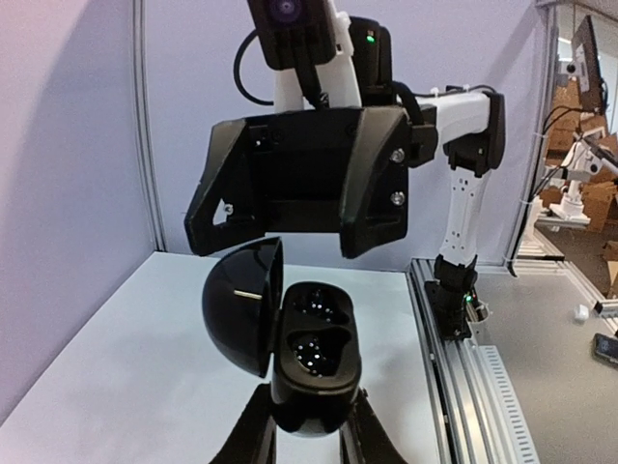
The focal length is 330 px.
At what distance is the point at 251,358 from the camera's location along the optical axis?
68 millimetres

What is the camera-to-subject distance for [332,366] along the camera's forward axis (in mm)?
67

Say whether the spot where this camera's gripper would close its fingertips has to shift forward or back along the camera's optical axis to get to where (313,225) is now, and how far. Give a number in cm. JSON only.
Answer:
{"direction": "forward", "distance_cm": 9.0}

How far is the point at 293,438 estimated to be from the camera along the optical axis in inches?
16.08

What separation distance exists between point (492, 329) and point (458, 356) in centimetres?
13.0

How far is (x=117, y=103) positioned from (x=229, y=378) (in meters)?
0.67

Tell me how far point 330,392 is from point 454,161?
51.9 centimetres

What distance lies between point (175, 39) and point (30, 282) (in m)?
0.65

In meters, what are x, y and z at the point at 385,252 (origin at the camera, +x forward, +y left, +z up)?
(0.875, -0.216, -0.069)

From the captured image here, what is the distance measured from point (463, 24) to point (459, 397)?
2.530 feet

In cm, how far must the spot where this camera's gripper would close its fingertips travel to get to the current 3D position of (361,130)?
10.6

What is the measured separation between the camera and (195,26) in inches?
26.51

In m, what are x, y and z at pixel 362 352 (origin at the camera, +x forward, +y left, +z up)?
(0.572, -0.104, -0.230)

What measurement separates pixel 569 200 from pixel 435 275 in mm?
1025

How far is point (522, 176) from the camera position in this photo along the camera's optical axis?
727 millimetres

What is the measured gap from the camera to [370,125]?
0.450ft

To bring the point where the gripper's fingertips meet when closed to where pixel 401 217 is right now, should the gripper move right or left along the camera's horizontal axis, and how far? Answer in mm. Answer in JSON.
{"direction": "right", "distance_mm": 47}

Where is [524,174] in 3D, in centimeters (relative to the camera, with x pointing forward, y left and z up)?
(72.5, -57.4, 13.9)

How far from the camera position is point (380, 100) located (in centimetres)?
23.7

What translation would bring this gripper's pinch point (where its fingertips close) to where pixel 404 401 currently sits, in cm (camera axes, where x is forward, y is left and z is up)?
(37.2, -15.8, -22.8)

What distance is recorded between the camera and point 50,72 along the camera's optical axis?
44.3 centimetres

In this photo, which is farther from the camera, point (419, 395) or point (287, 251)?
point (287, 251)

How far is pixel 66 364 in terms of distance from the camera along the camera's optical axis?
47.9 cm

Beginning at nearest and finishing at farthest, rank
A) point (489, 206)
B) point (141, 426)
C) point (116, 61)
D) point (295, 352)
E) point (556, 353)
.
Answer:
point (295, 352) < point (141, 426) < point (556, 353) < point (116, 61) < point (489, 206)

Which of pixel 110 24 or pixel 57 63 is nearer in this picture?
pixel 57 63

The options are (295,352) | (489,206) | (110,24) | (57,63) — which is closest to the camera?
(295,352)
